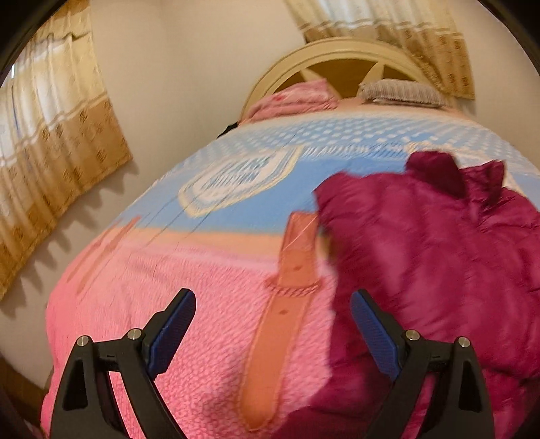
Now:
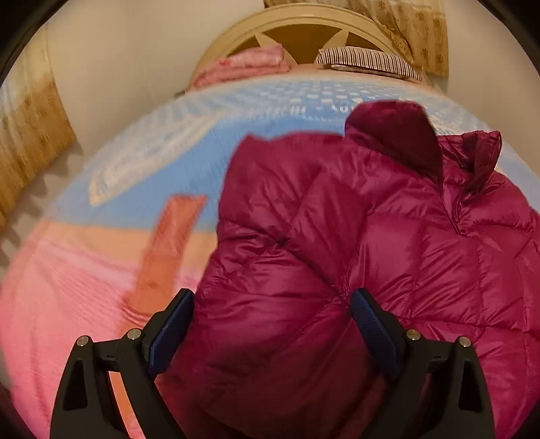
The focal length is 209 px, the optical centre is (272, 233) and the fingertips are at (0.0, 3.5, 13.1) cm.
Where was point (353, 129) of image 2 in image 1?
[413, 171]
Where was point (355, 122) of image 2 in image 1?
[414, 166]
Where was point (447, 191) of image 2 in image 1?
[473, 207]
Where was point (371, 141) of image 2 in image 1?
[425, 180]
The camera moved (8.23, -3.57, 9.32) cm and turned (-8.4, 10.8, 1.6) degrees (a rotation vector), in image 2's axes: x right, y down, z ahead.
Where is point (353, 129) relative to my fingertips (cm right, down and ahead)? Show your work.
Match in image 1: (413, 171)
Lens distortion: too large to triangulate
Estimated depth ≈ 18.5 cm
Right of the camera ≈ 8.3 cm
Down from the camera ≈ -10.7 cm
From the fingertips = (right, down, depth) - fingertips = (8.3, -10.7, 18.5) - (0.0, 3.5, 13.1) = (8.3, -14.2, 5.4) cm
Between the fingers? no
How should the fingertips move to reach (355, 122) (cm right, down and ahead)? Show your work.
Match in image 1: (414, 166)
Lens distortion: too large to triangulate
Estimated depth ≈ 18.1 cm
Right of the camera ≈ 8.5 cm
Down from the camera ≈ -11.5 cm
From the fingertips = (right, down, depth) - fingertips = (8.5, -11.5, 18.1) - (0.0, 3.5, 13.1) = (8.5, -15.0, 5.0) cm
Between the fingers? no
